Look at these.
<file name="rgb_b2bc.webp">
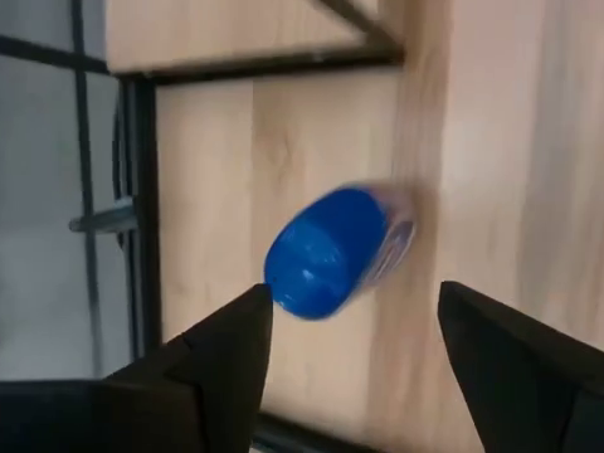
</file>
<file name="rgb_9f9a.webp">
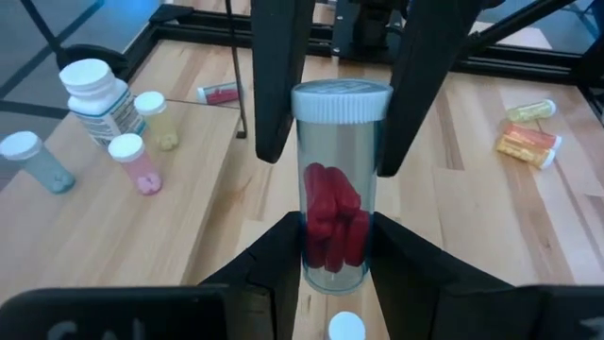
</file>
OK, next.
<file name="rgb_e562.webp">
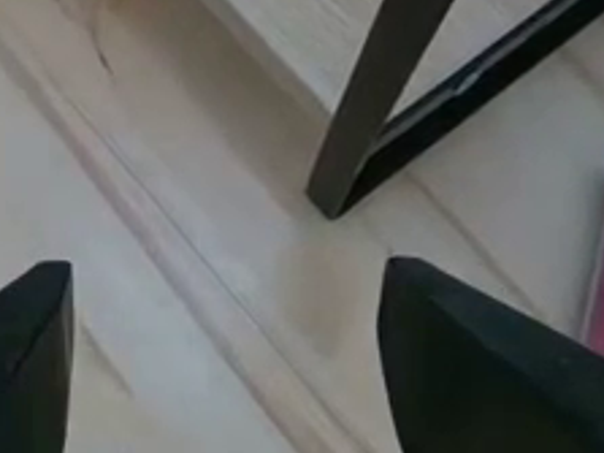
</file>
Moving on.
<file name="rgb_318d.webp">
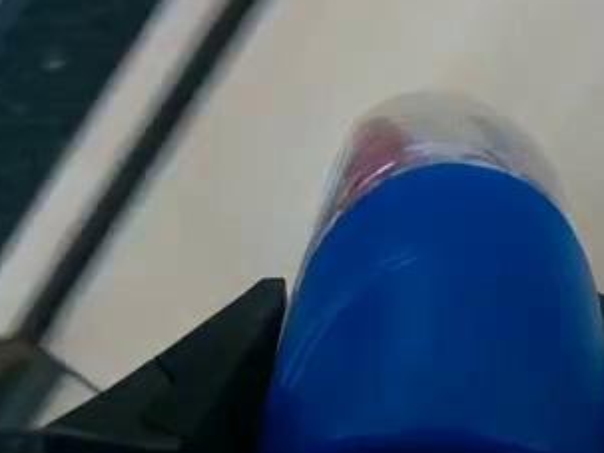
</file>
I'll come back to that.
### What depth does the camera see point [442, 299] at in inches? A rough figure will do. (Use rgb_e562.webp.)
4 inches

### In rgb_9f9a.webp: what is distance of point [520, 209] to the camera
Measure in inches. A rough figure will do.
14 inches

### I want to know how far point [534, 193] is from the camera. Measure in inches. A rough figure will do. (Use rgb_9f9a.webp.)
15 inches

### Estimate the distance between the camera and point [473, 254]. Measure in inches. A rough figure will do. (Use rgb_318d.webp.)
3 inches

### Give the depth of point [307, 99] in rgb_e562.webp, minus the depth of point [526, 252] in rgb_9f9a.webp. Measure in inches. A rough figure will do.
-5 inches

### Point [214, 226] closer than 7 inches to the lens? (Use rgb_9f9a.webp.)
no

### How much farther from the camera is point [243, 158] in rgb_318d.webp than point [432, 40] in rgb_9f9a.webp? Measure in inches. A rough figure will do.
5 inches

